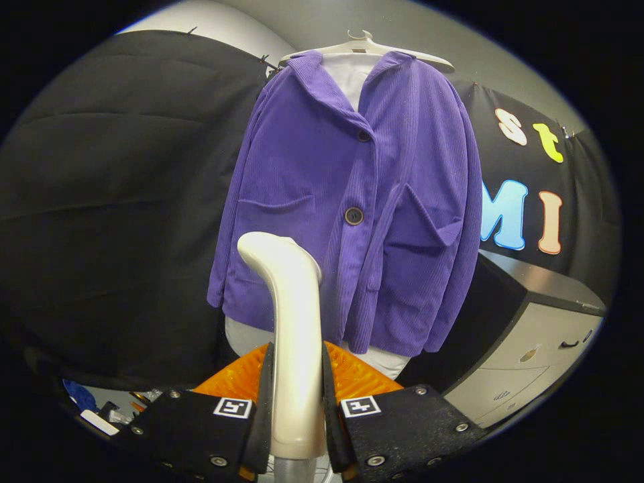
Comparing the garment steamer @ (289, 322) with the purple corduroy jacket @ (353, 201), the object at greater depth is the purple corduroy jacket.
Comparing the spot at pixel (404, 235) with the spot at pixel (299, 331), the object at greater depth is the spot at pixel (404, 235).
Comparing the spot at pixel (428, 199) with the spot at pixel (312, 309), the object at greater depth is the spot at pixel (428, 199).
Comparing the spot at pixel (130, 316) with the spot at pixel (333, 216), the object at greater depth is the spot at pixel (130, 316).
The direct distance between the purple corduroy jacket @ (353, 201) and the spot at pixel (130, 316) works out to 91cm.
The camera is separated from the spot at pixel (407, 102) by 22cm.
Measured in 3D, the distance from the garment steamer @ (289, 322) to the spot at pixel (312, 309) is 2cm.
